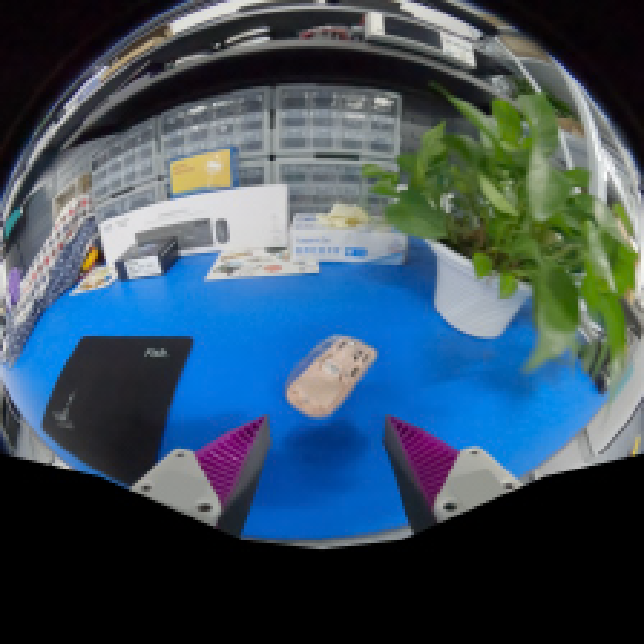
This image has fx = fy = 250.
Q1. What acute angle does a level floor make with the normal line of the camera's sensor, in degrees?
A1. 38

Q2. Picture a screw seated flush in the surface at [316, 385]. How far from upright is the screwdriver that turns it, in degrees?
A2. 10

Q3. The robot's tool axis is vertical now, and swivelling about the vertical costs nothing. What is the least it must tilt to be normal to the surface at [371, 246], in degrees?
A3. 89

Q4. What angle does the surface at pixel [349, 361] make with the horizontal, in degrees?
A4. 20

